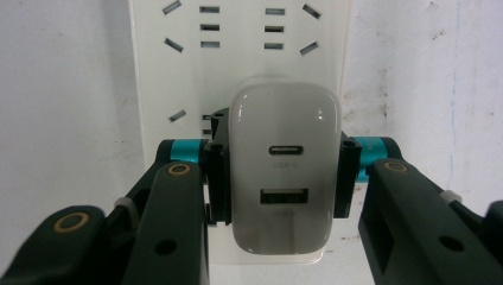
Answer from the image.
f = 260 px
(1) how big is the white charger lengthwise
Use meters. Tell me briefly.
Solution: That's around 0.054 m.
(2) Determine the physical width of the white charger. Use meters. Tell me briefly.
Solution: I'd estimate 0.031 m.
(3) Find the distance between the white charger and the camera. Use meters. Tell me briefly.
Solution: 0.071 m or so.
